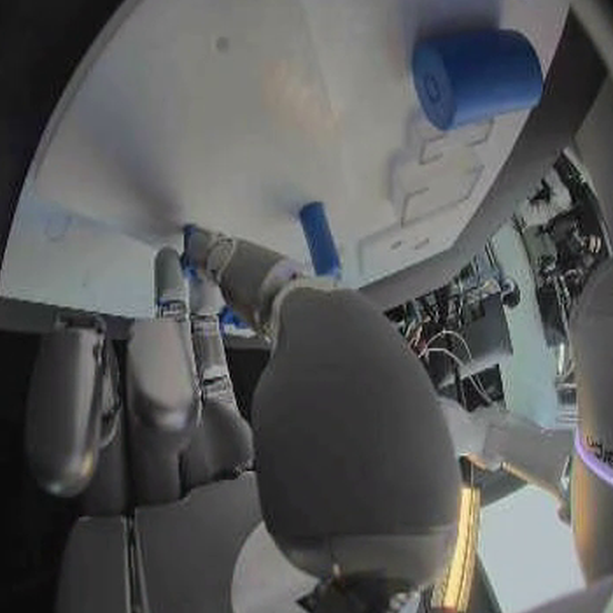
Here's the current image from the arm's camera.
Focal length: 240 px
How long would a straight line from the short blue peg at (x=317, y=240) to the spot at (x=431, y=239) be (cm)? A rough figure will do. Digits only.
23
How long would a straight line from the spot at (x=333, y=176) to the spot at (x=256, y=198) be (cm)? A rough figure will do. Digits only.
5
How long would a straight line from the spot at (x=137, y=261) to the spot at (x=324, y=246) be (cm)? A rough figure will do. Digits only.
13
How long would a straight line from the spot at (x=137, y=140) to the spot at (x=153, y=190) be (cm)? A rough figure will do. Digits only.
3
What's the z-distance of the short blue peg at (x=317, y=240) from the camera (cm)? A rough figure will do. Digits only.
14
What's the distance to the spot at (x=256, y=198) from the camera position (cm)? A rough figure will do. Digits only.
14
